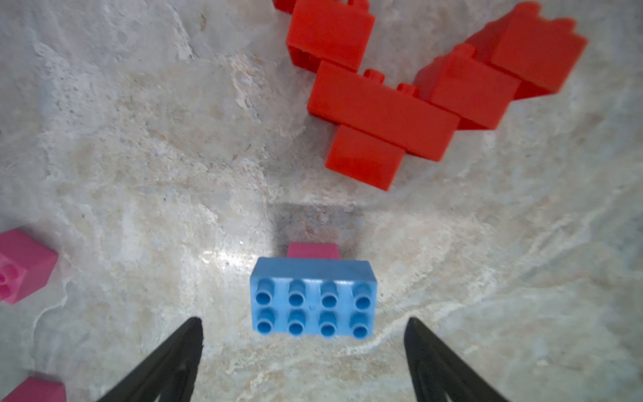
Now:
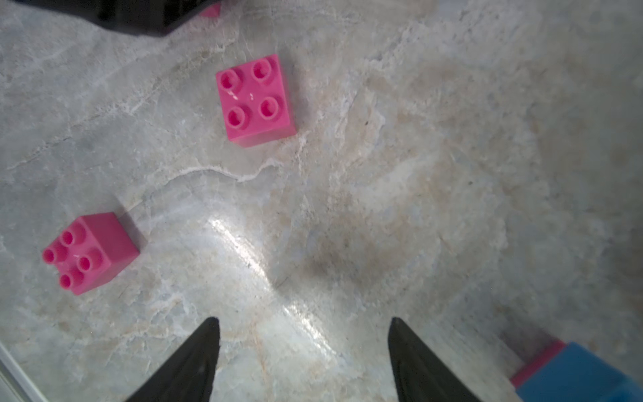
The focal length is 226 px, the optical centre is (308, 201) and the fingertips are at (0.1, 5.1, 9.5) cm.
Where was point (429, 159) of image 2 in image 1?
[132, 206]
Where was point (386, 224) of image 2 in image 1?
[151, 260]
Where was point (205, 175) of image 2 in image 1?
[44, 318]
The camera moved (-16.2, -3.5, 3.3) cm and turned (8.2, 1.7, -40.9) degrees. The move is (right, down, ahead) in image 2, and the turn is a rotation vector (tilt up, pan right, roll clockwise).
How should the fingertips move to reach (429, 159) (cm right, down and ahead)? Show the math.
Match in image 1: (132, 206)
Lens distortion: small
With the camera's turn undone = (132, 206) rotated by (-8.2, -1.7, 40.9) degrees = (155, 117)
Parallax in x = 155 - 429 = -274 px
Pixels from centre = 155 - 308 = -153 px
Depth = (focal length × move right - pixels from centre × move ahead) / parallax = (226 × (-16.2) - (-153) × 3.3) / (-274) = (-3661.2 - (-504.9)) / (-274) = -3156.3 / (-274) = 11.5 cm
Right of the camera = (x - centre x) × depth / focal length = (429 - 308) × 11.5 / 226 = 6.2 cm
Down from the camera = (y - centre y) × depth / focal length = (159 - 201) × 11.5 / 226 = -2.1 cm
From the fingertips = (right, down, depth) - fingertips = (6.2, -2.1, 11.5) - (0.1, 5.1, 9.5) = (6.1, -7.2, 2.0) cm
Between the fingers? no
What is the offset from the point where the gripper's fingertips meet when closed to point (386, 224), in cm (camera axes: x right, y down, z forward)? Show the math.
Match in image 1: (151, 260)
Lens distortion: small
With the camera's turn undone = (151, 260) rotated by (-8.2, -1.7, 40.9) degrees = (128, 169)
Parallax in x = 128 - 386 = -258 px
Pixels from centre = 128 - 308 = -180 px
Depth = (focal length × move right - pixels from centre × move ahead) / parallax = (226 × (-16.2) - (-180) × 3.3) / (-258) = (-3661.2 - (-594)) / (-258) = -3067.2 / (-258) = 11.9 cm
Right of the camera = (x - centre x) × depth / focal length = (386 - 308) × 11.9 / 226 = 4.1 cm
Down from the camera = (y - centre y) × depth / focal length = (224 - 201) × 11.9 / 226 = 1.2 cm
From the fingertips = (right, down, depth) - fingertips = (4.1, 1.2, 11.9) - (0.1, 5.1, 9.5) = (4.0, -3.9, 2.4) cm
Between the fingers? no
